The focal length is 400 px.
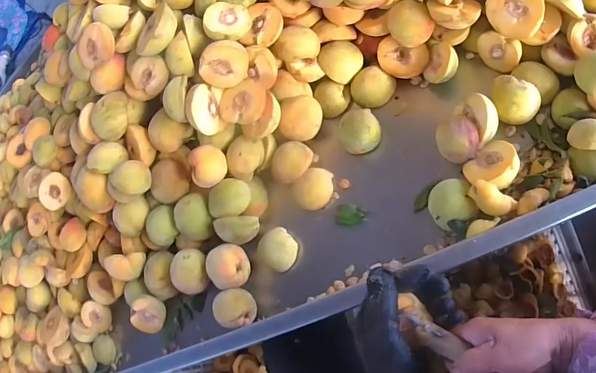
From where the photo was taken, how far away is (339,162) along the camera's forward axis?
1.764 ft

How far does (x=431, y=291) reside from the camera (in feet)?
1.158

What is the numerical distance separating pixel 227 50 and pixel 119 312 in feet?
1.666

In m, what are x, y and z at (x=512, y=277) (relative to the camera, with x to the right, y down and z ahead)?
(0.324, 0.140, 0.537)

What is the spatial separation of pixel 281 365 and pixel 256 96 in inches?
13.35

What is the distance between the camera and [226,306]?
48.2 centimetres

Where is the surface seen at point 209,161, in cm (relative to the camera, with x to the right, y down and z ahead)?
(-11.4, -3.2, 50.3)

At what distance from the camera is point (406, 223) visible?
456 mm

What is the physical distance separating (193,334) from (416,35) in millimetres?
509

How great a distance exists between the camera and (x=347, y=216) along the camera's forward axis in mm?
491

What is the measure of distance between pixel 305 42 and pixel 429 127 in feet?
0.649

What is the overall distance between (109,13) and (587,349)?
2.223 feet

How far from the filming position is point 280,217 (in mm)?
555

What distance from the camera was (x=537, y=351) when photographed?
259 mm

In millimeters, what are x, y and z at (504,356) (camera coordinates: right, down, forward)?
(158, 136, 265)

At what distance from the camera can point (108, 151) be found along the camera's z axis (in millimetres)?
545

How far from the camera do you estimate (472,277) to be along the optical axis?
0.581 meters
